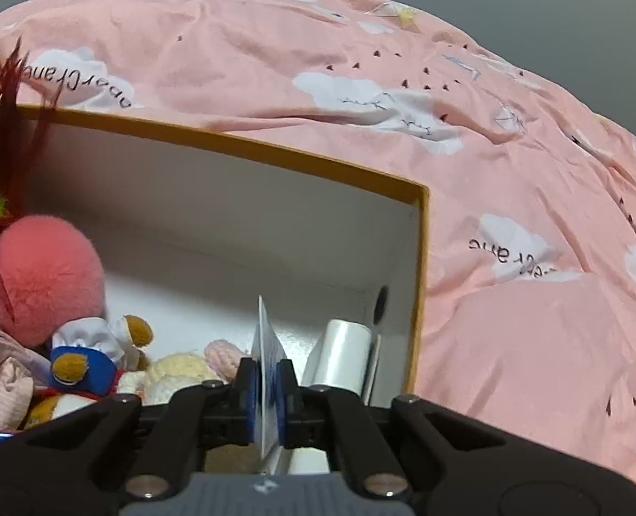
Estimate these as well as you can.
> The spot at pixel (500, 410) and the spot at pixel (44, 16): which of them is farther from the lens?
the spot at pixel (44, 16)
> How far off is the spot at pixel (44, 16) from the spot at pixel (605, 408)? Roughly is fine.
69 cm
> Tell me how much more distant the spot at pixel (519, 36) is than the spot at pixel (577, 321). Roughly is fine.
124 cm
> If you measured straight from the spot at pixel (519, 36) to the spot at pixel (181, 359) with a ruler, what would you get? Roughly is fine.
199 cm
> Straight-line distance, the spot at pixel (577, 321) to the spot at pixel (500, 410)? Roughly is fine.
14 cm
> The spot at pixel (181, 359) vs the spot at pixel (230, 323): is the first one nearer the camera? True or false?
true
